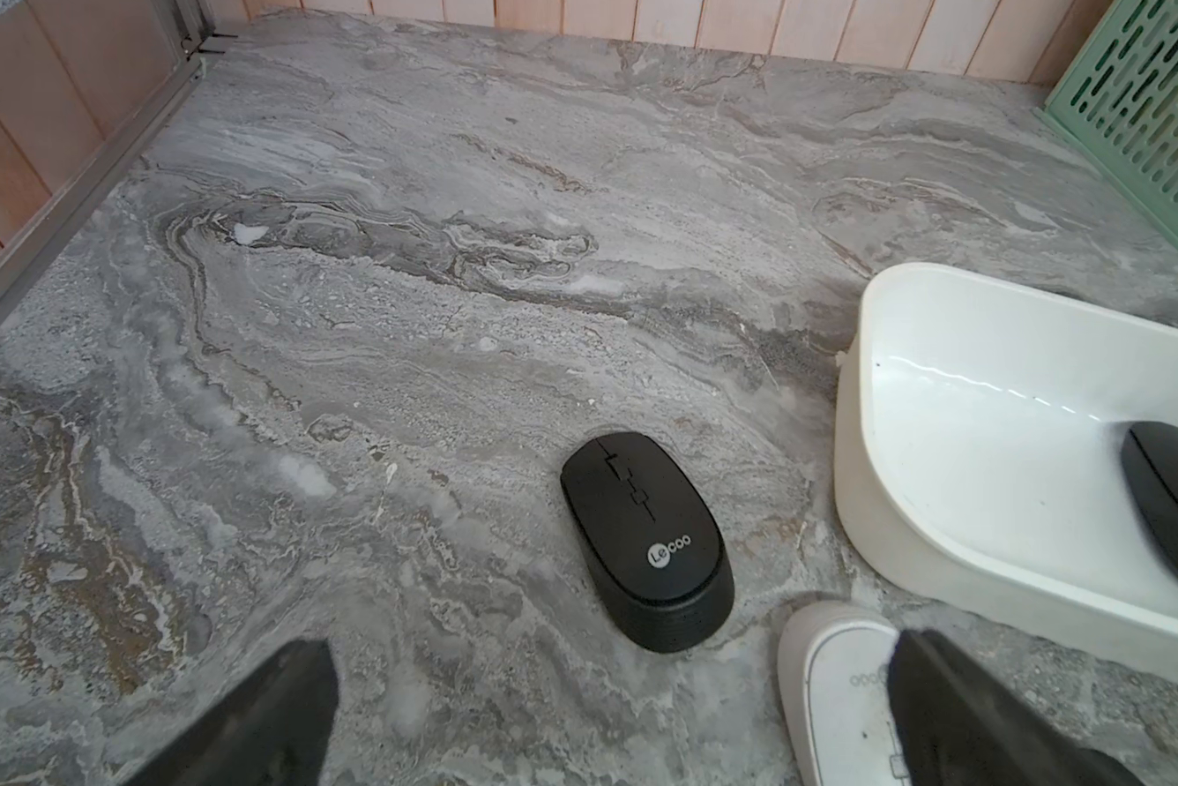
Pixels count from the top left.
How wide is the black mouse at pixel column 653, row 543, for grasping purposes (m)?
0.057 metres
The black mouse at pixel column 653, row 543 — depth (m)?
0.246 metres
